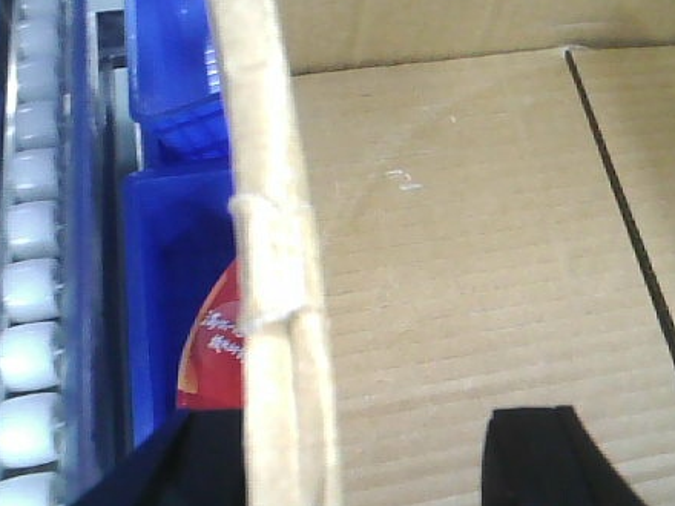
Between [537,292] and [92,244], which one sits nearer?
[537,292]

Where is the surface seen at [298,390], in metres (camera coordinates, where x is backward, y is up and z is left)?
(-0.085, -0.015, 0.004)

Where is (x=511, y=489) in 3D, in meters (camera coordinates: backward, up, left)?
(-0.087, -0.027, -0.020)

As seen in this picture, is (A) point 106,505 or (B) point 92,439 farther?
(B) point 92,439

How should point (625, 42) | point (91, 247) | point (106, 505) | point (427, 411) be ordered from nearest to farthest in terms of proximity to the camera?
point (106, 505) → point (427, 411) → point (625, 42) → point (91, 247)

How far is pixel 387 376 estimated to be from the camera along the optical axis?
0.286 m

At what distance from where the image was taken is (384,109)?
0.325 meters

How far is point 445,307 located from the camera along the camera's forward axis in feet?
0.967

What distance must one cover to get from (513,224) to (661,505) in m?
0.118

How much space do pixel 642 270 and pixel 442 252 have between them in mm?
81

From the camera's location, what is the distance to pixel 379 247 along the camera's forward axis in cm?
30.3

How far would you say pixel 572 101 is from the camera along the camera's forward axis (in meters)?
0.334

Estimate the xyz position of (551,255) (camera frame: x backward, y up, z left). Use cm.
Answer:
(-30.3, -0.1, -8.6)

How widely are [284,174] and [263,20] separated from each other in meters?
0.024

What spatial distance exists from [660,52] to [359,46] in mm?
146

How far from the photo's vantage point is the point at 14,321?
38.4 centimetres

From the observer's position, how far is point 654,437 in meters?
0.280

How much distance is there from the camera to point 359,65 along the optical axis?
32.8cm

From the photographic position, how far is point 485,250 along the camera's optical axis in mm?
304

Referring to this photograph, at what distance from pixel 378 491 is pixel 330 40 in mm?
177

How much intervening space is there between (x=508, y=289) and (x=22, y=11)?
385 millimetres

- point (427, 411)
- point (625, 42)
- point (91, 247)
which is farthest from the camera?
point (91, 247)
